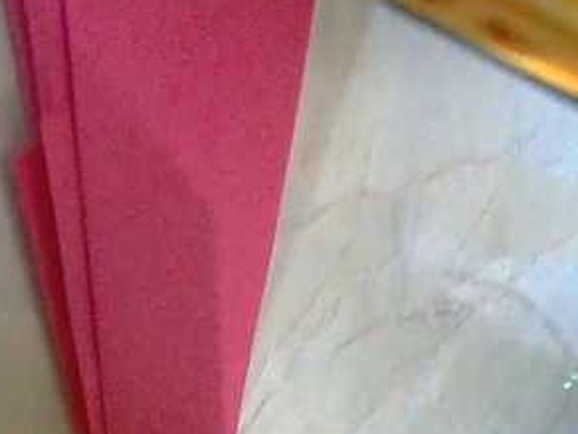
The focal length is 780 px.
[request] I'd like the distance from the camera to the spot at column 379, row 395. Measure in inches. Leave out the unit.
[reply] 5.4
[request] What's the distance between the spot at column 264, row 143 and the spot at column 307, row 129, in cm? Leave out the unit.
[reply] 1.1
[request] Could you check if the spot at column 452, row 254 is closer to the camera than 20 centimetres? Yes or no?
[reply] yes
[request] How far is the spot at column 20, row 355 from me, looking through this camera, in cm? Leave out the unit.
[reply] 6.6
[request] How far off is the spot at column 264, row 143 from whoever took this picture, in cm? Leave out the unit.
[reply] 8.7
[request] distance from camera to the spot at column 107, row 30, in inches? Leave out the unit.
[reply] 2.5
